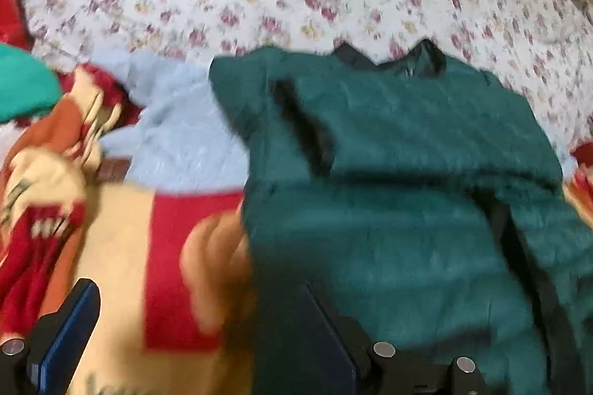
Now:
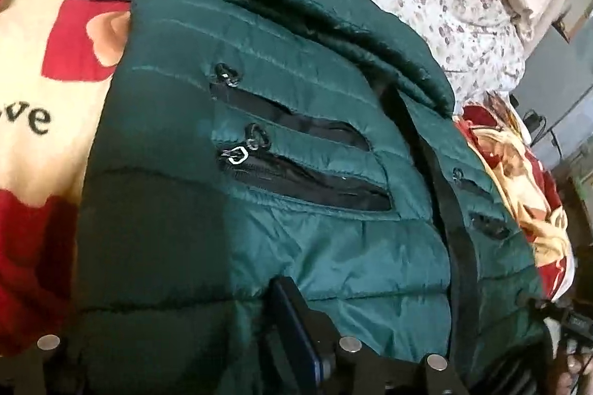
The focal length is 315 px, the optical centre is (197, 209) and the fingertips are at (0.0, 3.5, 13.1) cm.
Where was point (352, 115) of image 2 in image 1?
[474, 310]
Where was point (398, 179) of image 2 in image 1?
[518, 360]
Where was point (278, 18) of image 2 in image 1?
[392, 186]
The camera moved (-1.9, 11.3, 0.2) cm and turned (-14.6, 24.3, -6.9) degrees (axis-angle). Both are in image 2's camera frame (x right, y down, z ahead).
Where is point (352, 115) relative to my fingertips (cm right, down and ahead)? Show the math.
Match in image 1: (474, 310)
Lens distortion: too large to triangulate
Depth ≈ 20.9 cm
Right of the camera ≈ 11.7 cm
Down from the camera ≈ -7.1 cm
Offset = (right, down, depth) - fingertips = (11.7, -7.1, 20.9) - (0.0, 3.5, 13.1) = (11.7, -10.6, 7.8) cm
Would closing now pinch that exact spot? no
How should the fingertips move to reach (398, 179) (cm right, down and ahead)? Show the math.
Match in image 1: (518, 360)
Lens distortion: too large to triangulate
Depth ≈ 18.5 cm
Right of the camera ≈ 14.0 cm
Down from the camera ≈ -2.1 cm
Offset = (right, down, depth) - fingertips = (14.0, -2.1, 18.5) - (0.0, 3.5, 13.1) = (14.0, -5.6, 5.4) cm
Would closing now pinch that exact spot? no
